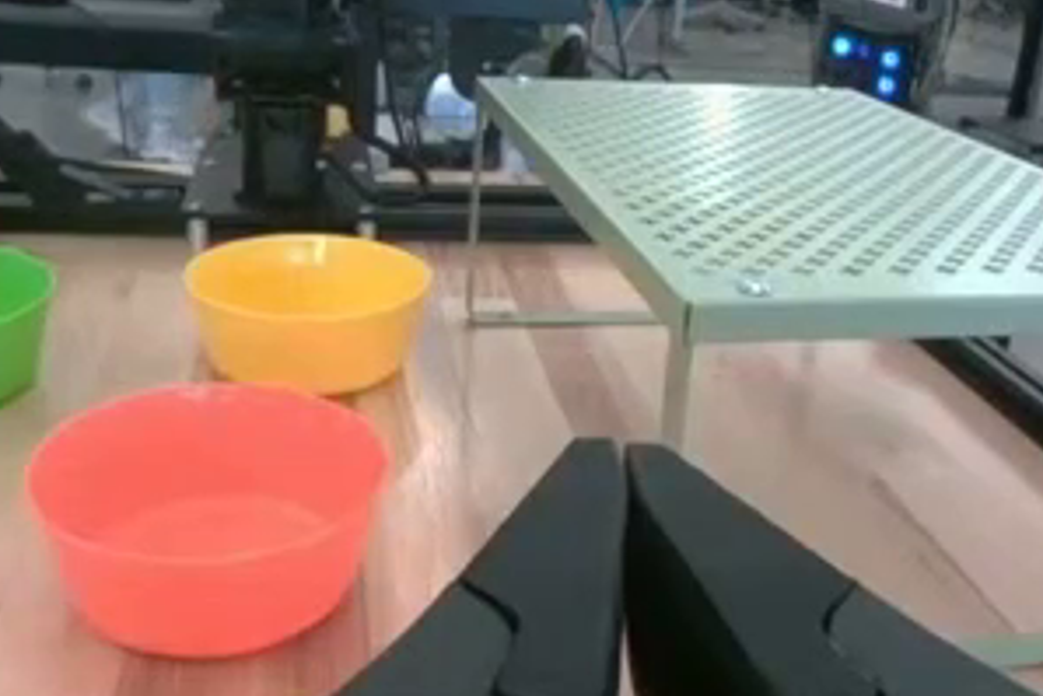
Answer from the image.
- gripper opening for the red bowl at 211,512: 11 centimetres.
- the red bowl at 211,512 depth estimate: 43 centimetres.
